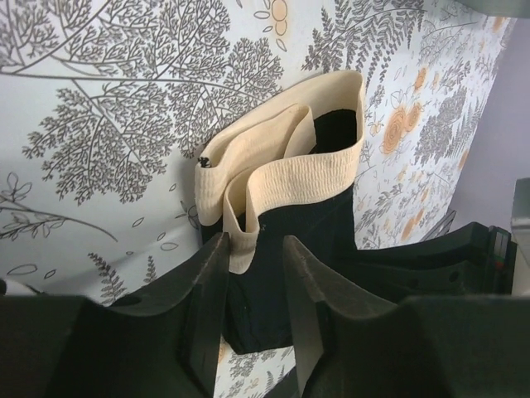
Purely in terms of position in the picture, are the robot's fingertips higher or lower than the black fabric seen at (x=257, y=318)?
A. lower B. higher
B
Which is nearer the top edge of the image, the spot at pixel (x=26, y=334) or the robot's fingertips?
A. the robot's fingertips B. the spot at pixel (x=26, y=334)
A
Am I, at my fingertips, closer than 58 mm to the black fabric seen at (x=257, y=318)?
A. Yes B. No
B
